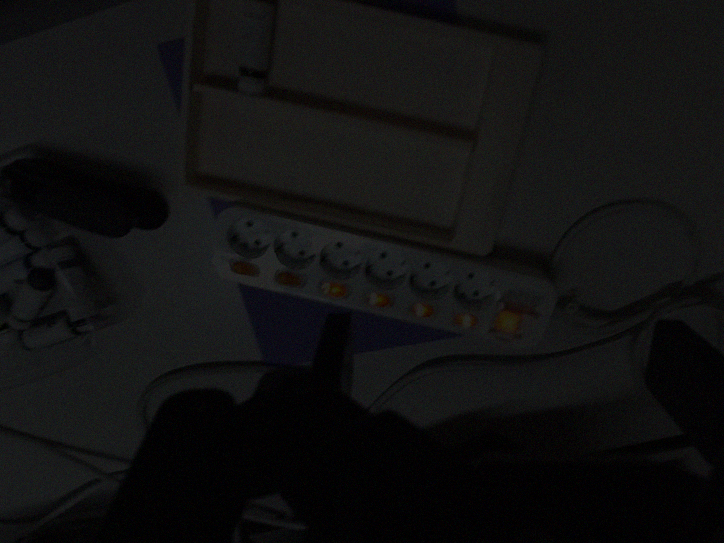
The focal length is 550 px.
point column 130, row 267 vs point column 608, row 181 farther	Point column 130, row 267.
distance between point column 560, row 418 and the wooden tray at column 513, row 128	32.1 cm.
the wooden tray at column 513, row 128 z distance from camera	46.3 cm.
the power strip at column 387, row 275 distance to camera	52.1 cm.
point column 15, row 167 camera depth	51.5 cm.
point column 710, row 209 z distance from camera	49.3 cm.
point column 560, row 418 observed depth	58.9 cm.
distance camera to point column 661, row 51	45.0 cm.
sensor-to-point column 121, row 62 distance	50.4 cm.
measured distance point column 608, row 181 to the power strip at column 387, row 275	22.2 cm.
